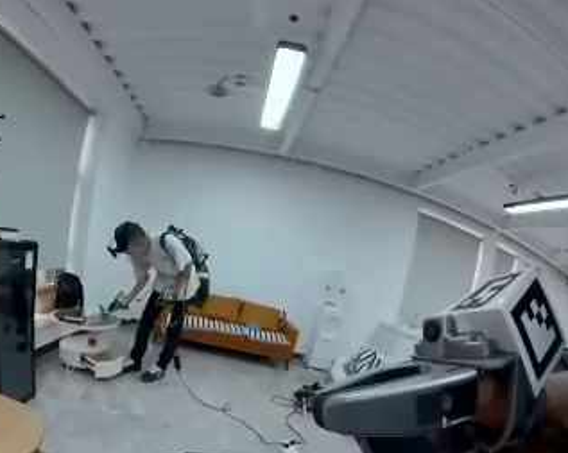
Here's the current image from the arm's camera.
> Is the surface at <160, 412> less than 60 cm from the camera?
no
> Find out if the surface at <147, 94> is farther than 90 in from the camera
yes
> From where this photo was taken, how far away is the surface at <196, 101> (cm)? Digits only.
310
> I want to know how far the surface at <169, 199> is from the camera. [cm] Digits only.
349
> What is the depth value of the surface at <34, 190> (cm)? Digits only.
170
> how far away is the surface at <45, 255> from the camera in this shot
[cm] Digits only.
185
